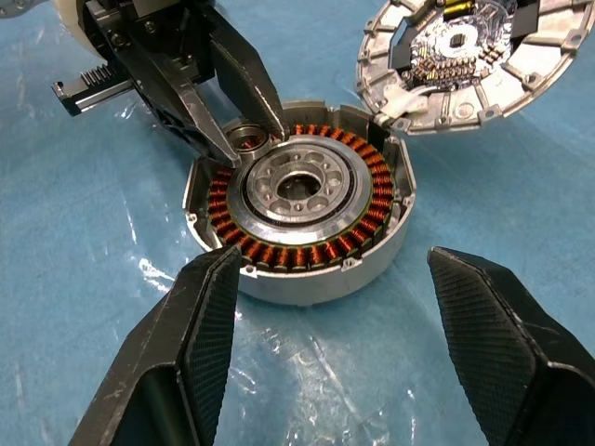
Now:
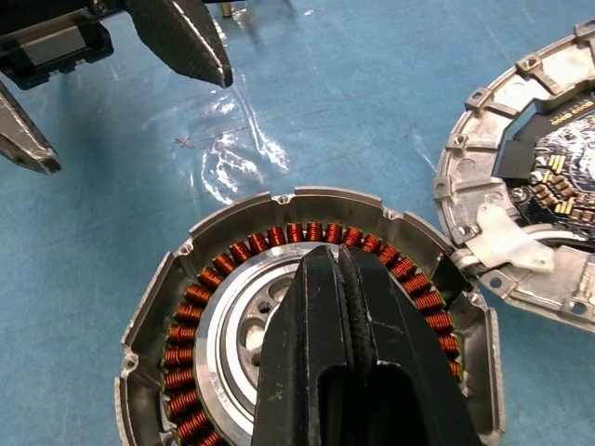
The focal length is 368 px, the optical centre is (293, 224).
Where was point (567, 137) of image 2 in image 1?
[426, 35]
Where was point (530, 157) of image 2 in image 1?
[408, 52]
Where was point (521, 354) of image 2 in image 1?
[434, 184]
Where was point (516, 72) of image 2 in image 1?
[390, 3]
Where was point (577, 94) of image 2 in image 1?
[428, 8]
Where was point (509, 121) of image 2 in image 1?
[392, 34]
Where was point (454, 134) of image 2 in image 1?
[361, 50]
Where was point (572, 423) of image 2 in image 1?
[467, 211]
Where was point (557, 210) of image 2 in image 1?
[427, 78]
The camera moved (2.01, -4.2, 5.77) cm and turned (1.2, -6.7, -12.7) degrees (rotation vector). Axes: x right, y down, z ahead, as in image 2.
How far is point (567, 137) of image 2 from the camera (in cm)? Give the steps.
Match in image 1: (426, 35)
Lens distortion: small
With the camera's turn undone = (426, 35) rotated by (-1.2, 6.7, 12.7) degrees = (515, 74)
Disparity in y = 74 - 137 = -63 px
Pixels from centre = 74 - 224 = -150 px
Depth = (focal length × move down - pixels from centre × move ahead) / disparity = (368 × (-4.2) - (-150) × 5.77) / (-63) = (-1545.6 - (-865.5)) / (-63) = -680.1 / (-63) = 10.8 cm
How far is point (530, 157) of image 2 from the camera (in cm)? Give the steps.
Match in image 1: (408, 52)
Lens distortion: small
With the camera's turn undone = (408, 52) rotated by (-1.2, 6.7, 12.7) degrees = (492, 88)
Disparity in y = 88 - 157 = -69 px
Pixels from centre = 88 - 224 = -136 px
Depth = (focal length × move down - pixels from centre × move ahead) / disparity = (368 × (-4.2) - (-136) × 5.77) / (-69) = (-1545.6 - (-784.72)) / (-69) = -760.88 / (-69) = 11.0 cm
